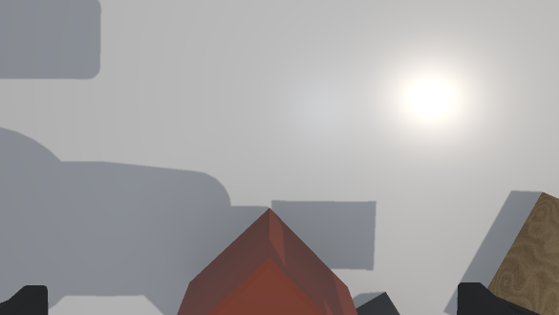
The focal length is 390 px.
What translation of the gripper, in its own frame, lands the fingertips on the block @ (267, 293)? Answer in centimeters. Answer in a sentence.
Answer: To touch the block @ (267, 293), the robot must shift its gripper 0.3 centimetres right, 0.2 centimetres up and 0.3 centimetres forward.
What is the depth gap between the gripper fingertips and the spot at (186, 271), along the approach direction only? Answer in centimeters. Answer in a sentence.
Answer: Depth-wise, along the approach, the spot at (186, 271) lies in front of the fingers by 4.5 centimetres.
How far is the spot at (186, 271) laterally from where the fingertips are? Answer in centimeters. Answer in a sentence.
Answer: Seen from the wrist camera, the spot at (186, 271) is offset from the fingertips by 2.5 centimetres left.
